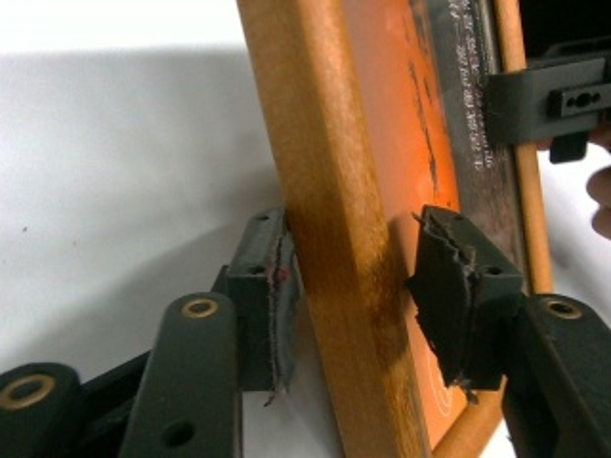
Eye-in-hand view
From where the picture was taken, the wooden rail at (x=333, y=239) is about 87 millimetres away.
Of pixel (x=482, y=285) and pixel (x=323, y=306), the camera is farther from pixel (x=323, y=306).
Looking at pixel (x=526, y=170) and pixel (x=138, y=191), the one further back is pixel (x=526, y=170).
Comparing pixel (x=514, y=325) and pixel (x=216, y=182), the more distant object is pixel (x=216, y=182).
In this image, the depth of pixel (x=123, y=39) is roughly 170 millimetres.
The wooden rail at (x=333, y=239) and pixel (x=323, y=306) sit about 17 millimetres from each other.
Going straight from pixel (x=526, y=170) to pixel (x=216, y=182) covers 122 millimetres.
